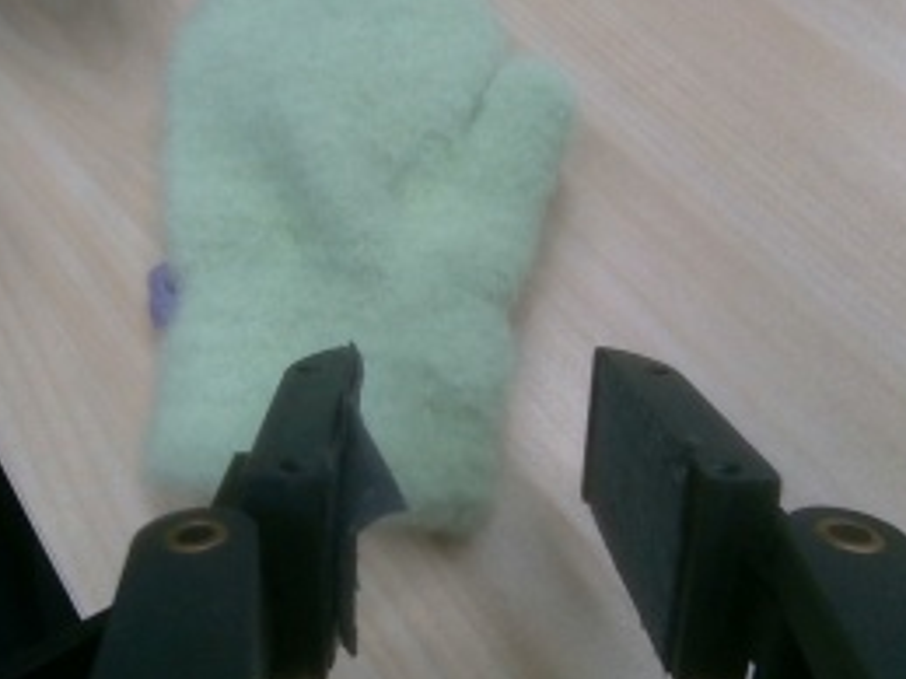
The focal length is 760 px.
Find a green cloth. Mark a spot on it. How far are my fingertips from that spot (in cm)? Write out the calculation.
Where the fingertips would meet: at (463, 415), depth ≈ 11.2 cm
Green cloth: at (362, 152), depth ≈ 12.5 cm
Ahead = object depth - fingertip depth = 12.5 - 11.2 = 1.3 cm
Right of the fingertips ≈ -1.6 cm
Down from the fingertips ≈ -4.2 cm
Distance = sqrt(ahead^2 + right^2 + down^2) = sqrt(1.3^2 + (-1.6)^2 + (-4.2)^2) = 4.7 cm
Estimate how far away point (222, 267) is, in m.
0.13
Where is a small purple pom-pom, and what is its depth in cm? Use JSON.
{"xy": [162, 278], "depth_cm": 13.6}
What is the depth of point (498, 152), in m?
0.13
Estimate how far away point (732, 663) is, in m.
0.07
